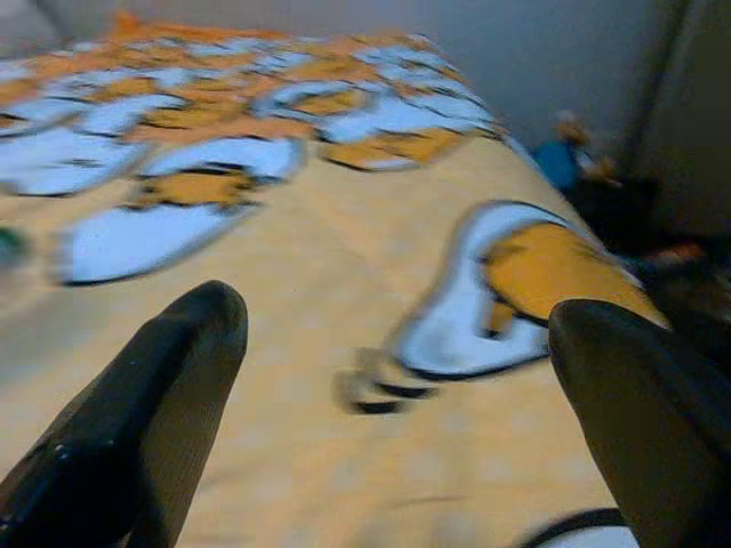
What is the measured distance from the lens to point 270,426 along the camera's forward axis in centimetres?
19.4

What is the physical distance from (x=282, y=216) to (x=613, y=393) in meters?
0.274

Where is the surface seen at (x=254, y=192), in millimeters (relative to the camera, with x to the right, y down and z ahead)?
(-87, -59, 358)

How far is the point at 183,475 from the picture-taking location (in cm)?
7.1

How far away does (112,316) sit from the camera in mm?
247

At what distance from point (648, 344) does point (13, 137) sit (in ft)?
2.003

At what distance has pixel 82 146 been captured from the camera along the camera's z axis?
459mm

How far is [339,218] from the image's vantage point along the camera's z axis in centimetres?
32.4

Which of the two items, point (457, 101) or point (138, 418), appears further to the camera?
point (457, 101)

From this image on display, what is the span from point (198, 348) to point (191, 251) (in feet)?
0.768

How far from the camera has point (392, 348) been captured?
0.225m

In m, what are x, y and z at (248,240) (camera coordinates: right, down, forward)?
(-0.077, -0.019, 0.302)

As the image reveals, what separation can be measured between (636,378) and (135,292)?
257mm

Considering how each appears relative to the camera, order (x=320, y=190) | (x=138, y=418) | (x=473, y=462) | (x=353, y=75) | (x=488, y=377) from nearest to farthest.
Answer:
(x=138, y=418) → (x=473, y=462) → (x=488, y=377) → (x=320, y=190) → (x=353, y=75)

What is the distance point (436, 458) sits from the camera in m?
0.181

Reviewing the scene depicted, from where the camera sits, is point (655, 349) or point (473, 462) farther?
point (473, 462)

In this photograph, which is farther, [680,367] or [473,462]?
[473,462]

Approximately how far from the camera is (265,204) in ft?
1.115

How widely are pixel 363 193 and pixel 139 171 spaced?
20.1 centimetres

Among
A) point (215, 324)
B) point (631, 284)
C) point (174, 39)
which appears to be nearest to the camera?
point (215, 324)

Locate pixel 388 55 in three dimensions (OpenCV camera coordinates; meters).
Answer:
(0.040, -0.384, 0.829)

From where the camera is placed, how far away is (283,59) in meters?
0.837

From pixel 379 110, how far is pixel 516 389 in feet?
1.352
